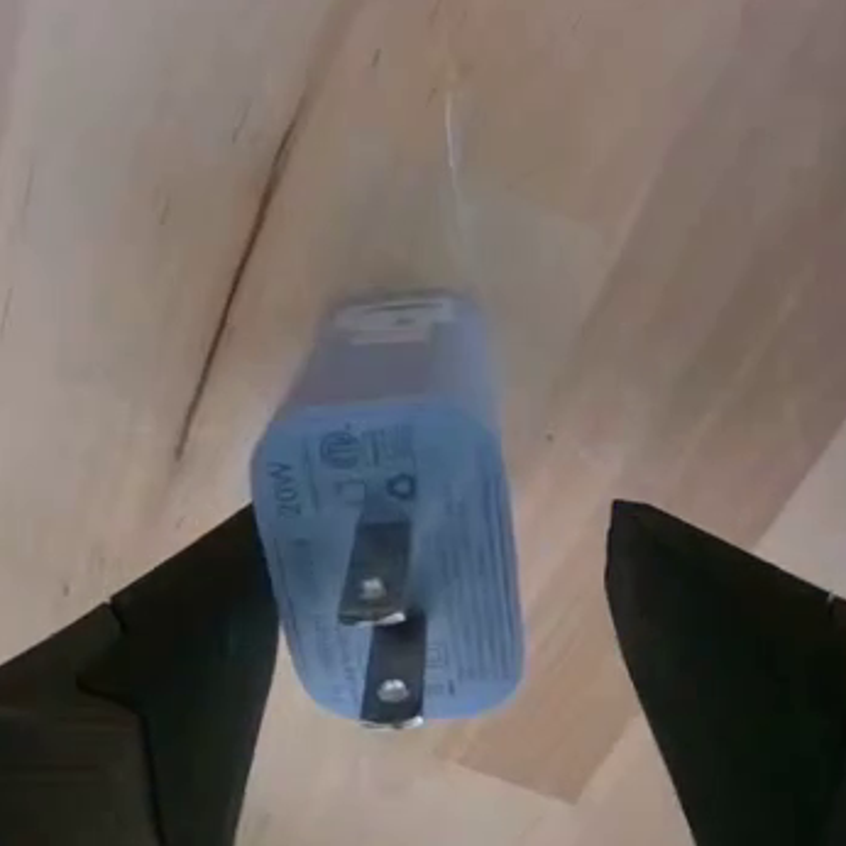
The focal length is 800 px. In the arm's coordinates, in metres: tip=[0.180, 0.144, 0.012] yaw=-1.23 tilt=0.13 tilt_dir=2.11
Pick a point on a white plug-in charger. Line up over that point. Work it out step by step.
White plug-in charger: at (380, 482)
Going straight down, the gripper lands at: (461, 542)
Offset right in the image ≈ -0.009 m
Offset up in the image ≈ 0.020 m
Image right, in the arm's axes = (cos(yaw), sin(yaw)) = (cos(-1.23), sin(-1.23)) = (0.334, -0.942)
Image up, in the arm's axes = (-sin(yaw), cos(yaw)) = (0.942, 0.334)
Move = offset right · image right + offset up · image up = -0.009 · (0.334, -0.942) + 0.020 · (0.942, 0.334) = (0.016, 0.015) m
Goal = tip + move = (0.180, 0.144) + (0.016, 0.015) = (0.196, 0.159) m
Length of the move = √(0.016² + 0.015²) = 0.022 m
Already lined up (within 0.02 m)? 0.022 ≥ 0.02, so no
